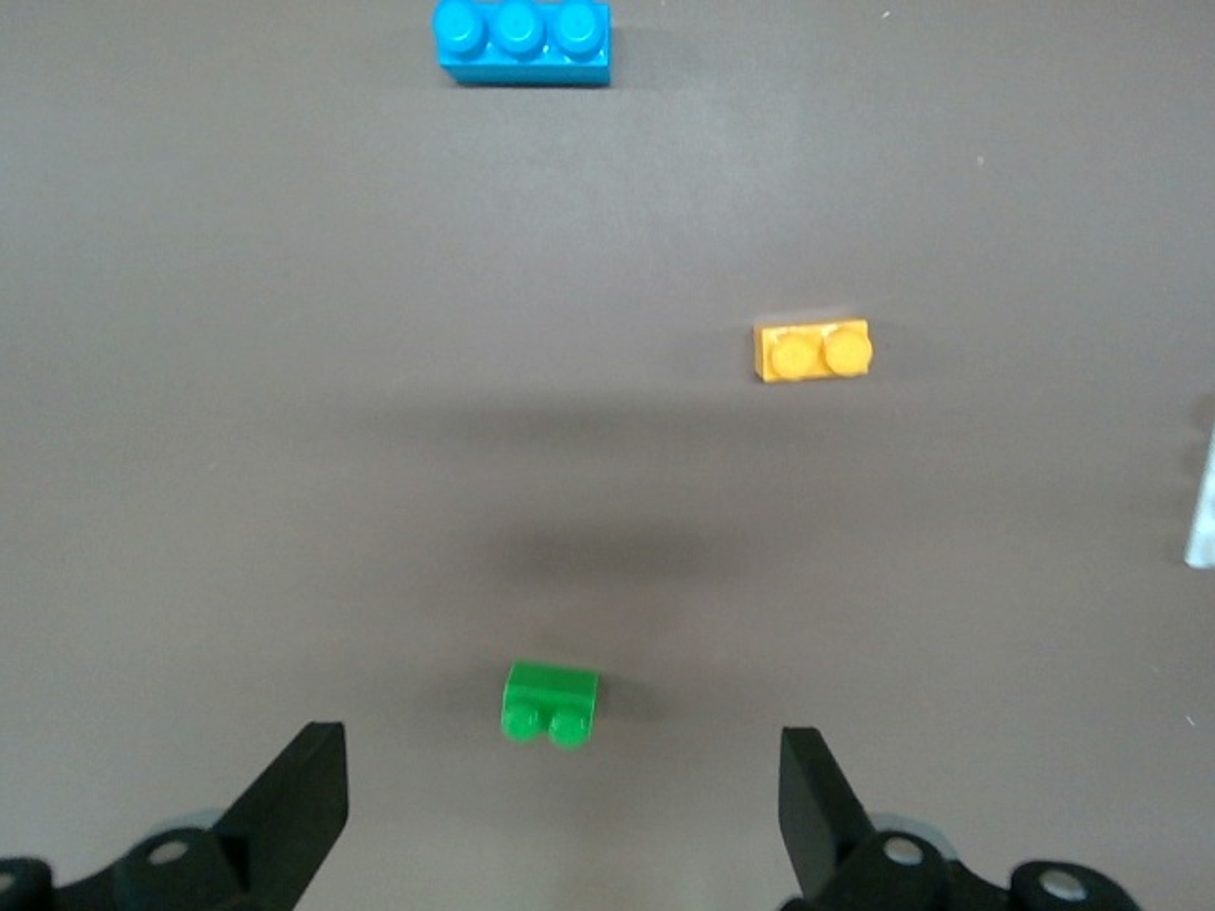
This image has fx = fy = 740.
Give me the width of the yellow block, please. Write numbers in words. three centimetres
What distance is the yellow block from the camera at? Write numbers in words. forty-three centimetres
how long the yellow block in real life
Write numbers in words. seven centimetres
